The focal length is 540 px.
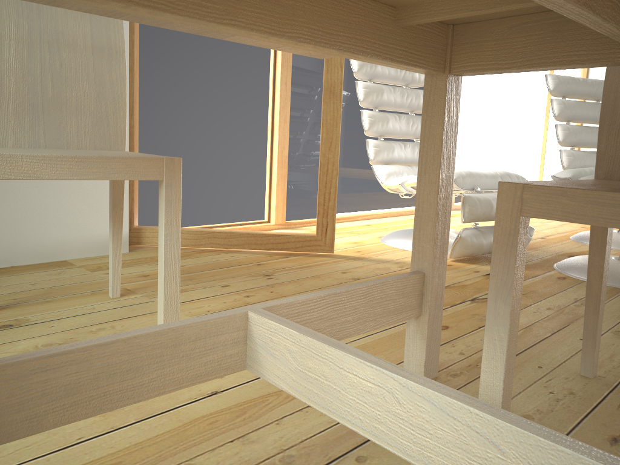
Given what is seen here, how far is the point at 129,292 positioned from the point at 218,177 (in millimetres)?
764

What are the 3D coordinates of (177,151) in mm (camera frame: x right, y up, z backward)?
(-564, 277, -2276)

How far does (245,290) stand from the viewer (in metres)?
1.75

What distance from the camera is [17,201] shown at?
190 centimetres

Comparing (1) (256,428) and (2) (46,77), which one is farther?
(2) (46,77)

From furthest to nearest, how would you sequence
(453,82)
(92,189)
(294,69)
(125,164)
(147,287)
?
(294,69), (92,189), (147,287), (125,164), (453,82)

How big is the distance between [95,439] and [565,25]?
101 centimetres

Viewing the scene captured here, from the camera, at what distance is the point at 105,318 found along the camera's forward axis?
4.65 feet

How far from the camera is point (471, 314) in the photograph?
5.26 feet

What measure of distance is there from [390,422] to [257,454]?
0.32 metres

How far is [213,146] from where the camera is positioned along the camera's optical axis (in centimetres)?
228

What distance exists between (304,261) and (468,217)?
721 millimetres

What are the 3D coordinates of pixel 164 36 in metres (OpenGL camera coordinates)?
(-0.60, 0.74, -2.21)

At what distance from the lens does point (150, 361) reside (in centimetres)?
70

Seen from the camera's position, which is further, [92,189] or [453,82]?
[92,189]

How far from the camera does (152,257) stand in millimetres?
2155

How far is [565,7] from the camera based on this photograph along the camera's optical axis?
53cm

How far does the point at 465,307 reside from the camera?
1.67 m

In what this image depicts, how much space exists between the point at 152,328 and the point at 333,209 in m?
1.64

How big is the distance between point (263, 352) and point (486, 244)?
5.96ft

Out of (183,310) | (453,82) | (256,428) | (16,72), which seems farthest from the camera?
(183,310)

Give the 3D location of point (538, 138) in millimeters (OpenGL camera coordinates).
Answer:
(2334, 791, -5480)

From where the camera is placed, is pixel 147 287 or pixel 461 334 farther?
pixel 147 287
